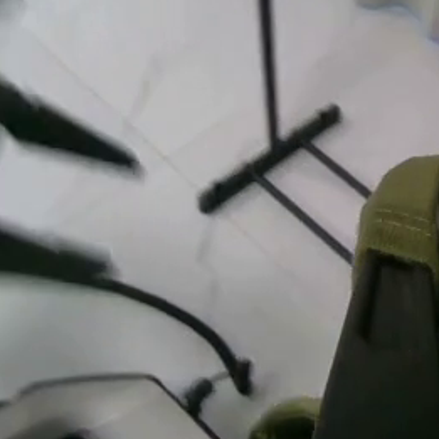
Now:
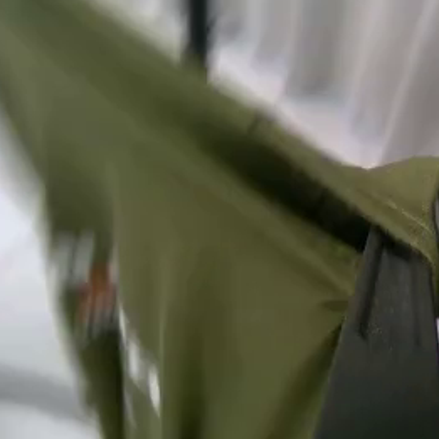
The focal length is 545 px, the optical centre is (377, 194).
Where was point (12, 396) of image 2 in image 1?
[106, 295]
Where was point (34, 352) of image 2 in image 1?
[124, 256]
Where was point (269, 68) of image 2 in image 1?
out of view
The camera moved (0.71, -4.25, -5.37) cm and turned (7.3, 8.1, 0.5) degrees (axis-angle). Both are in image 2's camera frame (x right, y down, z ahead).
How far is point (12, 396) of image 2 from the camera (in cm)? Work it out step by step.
Match in image 1: (106, 295)
Lens distortion: too large to triangulate
Estimated depth: about 95.5 cm
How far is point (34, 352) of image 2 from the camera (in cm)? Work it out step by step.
Match in image 1: (124, 256)
Lens distortion: too large to triangulate
Estimated depth: about 101.5 cm
